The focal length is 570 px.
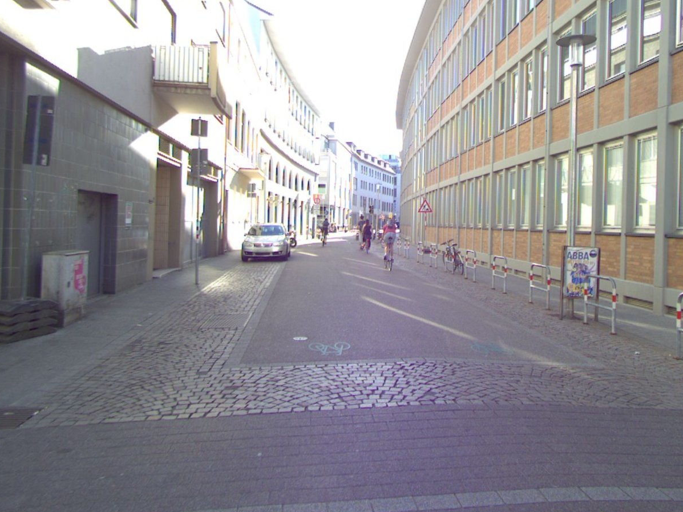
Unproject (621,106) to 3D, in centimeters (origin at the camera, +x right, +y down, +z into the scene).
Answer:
(596, -307, 1168)

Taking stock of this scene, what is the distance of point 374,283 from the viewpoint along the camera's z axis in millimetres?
13480

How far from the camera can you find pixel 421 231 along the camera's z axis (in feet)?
124

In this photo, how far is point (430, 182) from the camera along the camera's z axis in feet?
111

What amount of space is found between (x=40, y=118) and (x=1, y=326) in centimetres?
255

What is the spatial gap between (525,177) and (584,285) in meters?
8.33

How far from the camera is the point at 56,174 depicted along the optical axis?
8.66 metres

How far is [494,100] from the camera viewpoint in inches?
783

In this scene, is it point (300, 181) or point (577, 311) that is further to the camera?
point (300, 181)

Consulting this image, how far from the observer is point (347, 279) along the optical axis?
47.3 ft

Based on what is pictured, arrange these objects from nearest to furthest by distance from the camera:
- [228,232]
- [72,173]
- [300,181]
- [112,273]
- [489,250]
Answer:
[72,173] → [112,273] → [489,250] → [228,232] → [300,181]

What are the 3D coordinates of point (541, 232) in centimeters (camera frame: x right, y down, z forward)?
(568, -63, 1584)

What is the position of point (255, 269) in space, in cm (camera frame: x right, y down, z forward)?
(-259, 38, 1744)

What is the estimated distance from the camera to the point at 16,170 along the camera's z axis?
25.0 feet

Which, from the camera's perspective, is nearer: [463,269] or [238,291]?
[238,291]

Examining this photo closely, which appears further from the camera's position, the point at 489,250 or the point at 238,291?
the point at 489,250

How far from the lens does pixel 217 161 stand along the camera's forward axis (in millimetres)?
22395

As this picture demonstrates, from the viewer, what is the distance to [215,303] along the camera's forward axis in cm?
1050

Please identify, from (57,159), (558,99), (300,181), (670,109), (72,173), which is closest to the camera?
(57,159)

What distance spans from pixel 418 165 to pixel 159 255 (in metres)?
26.5

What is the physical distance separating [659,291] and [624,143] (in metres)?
3.33

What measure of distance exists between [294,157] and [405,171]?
14079 millimetres

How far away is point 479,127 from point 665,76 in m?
12.6
